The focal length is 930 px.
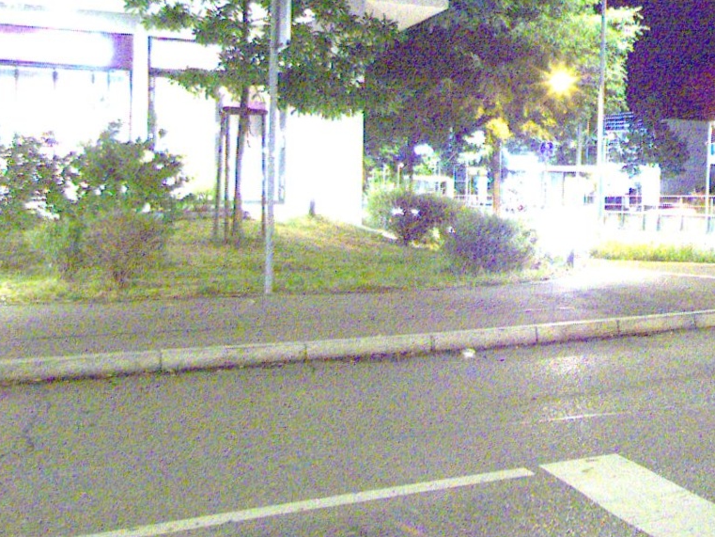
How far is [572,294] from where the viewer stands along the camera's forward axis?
9.99 m

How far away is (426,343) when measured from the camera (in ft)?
26.6

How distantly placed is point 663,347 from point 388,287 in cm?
334

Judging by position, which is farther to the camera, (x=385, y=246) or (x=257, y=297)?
(x=385, y=246)

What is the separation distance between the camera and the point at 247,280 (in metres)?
10.2

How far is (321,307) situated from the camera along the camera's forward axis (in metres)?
8.93

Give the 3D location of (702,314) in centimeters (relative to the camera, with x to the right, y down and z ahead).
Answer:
(371, 51, 961)

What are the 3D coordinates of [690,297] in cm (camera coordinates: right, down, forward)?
(376, 34, 1008)

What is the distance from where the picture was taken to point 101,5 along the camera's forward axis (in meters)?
20.3

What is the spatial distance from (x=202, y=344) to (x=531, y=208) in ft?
23.8

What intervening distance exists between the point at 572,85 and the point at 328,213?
613 inches

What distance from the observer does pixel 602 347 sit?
7942mm

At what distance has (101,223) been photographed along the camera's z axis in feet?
33.2

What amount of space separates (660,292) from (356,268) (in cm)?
371

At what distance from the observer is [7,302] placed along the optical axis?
899 cm

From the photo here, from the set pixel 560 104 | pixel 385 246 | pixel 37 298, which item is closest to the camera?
pixel 37 298

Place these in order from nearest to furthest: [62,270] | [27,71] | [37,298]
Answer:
[37,298] → [62,270] → [27,71]

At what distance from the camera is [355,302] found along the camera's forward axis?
927 cm

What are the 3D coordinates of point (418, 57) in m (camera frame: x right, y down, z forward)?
(2.20, -7.30, 33.39)

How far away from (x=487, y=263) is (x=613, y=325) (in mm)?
3381

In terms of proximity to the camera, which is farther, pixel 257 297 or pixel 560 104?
pixel 560 104

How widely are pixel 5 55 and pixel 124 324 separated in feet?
46.2

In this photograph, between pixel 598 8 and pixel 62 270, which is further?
pixel 598 8
